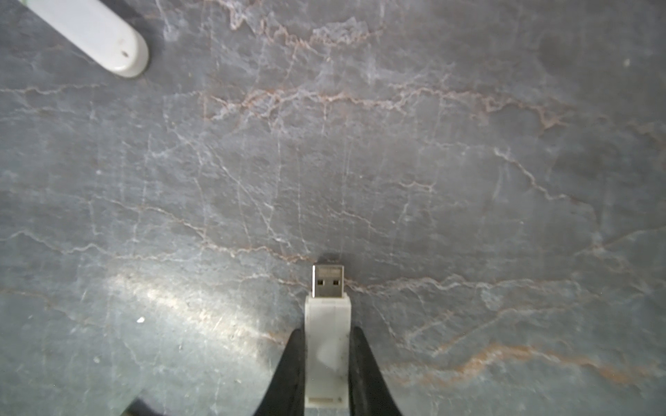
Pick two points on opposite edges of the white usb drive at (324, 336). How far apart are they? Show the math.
Real size ≈ 1.6 cm
Edges: (305, 336), (349, 336)
Apparent size = 349 - 305 = 44 px
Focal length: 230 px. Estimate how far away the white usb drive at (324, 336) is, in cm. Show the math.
Distance from the camera = focal length × real size / apparent size = 230 × 1.6 / 44 = 8.4 cm
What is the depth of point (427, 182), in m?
0.093
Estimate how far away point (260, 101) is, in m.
0.089
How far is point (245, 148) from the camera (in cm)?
9.1
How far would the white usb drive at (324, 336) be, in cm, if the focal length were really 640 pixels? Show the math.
Distance from the camera = focal length × real size / apparent size = 640 × 1.6 / 44 = 23.3 cm
